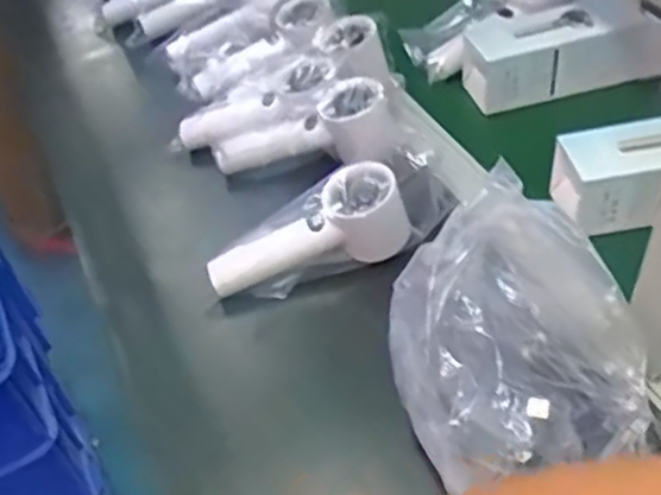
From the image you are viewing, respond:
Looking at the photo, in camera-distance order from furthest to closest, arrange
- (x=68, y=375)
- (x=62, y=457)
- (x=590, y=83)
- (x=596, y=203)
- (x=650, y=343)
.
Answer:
(x=68, y=375) > (x=62, y=457) > (x=590, y=83) > (x=596, y=203) > (x=650, y=343)

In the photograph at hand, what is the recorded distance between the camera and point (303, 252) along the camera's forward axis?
1.880ft

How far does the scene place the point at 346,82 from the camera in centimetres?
67.5

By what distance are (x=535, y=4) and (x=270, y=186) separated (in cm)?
33.2

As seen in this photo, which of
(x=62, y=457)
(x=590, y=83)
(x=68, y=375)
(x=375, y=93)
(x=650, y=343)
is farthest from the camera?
(x=68, y=375)

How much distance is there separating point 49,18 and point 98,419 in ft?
2.537

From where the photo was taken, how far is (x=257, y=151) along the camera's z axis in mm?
675

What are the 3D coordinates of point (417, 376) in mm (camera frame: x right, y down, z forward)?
(50, 74, 418)

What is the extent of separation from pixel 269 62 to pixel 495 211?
37.1 cm

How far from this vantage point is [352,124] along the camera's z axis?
0.645m

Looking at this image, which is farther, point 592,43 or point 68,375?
point 68,375

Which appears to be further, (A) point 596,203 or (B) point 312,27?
(B) point 312,27

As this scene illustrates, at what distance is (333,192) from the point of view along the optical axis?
0.573 meters

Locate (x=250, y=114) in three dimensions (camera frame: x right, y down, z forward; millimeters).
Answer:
(-74, -123, 712)

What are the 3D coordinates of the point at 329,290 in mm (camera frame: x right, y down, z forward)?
(0, 35, 595)

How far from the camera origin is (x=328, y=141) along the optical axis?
2.209 feet

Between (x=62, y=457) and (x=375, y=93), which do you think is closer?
(x=375, y=93)

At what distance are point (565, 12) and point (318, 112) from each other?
0.281 meters

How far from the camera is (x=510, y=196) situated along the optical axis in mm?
445

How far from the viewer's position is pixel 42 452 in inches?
31.27

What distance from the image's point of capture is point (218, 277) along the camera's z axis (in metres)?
0.577

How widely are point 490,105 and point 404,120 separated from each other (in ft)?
0.376

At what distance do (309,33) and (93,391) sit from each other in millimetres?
1017
